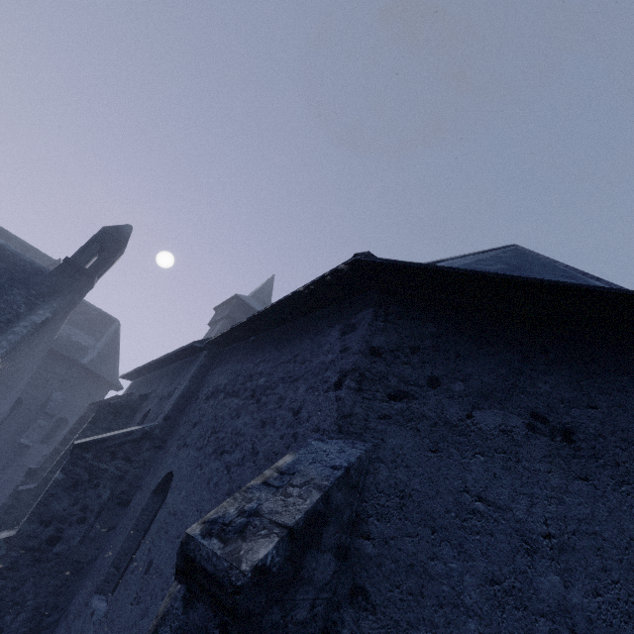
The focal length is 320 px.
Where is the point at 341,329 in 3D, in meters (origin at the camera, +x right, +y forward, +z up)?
(0.35, 4.58, -0.18)

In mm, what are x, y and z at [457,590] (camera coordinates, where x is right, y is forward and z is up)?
(1106, 2502, -2162)

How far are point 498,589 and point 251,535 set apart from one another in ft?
6.55

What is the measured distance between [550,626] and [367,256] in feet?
11.7

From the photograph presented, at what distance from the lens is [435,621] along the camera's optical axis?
242 cm

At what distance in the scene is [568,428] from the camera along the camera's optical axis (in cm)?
304

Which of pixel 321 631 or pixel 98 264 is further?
pixel 98 264

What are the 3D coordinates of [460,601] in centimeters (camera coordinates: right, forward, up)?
(111, 246, -221)

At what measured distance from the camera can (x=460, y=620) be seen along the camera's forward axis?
240 cm

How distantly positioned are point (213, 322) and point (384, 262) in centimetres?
2264

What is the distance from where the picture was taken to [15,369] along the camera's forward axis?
13164 millimetres

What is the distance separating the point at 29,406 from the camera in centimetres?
1925

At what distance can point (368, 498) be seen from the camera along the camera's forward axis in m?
2.98

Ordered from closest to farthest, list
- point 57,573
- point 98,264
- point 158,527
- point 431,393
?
1. point 431,393
2. point 158,527
3. point 57,573
4. point 98,264

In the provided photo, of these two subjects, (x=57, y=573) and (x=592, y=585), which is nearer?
(x=592, y=585)

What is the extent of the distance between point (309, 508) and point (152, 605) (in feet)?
11.1

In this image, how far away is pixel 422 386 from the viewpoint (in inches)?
139

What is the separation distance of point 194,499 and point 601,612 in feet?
15.4

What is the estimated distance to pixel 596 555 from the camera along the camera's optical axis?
2.48m

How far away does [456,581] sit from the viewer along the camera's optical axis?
2537 millimetres

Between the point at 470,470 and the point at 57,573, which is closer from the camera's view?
the point at 470,470

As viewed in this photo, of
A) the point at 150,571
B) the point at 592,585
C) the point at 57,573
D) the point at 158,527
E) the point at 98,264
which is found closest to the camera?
the point at 592,585

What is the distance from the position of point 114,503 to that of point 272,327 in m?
5.09
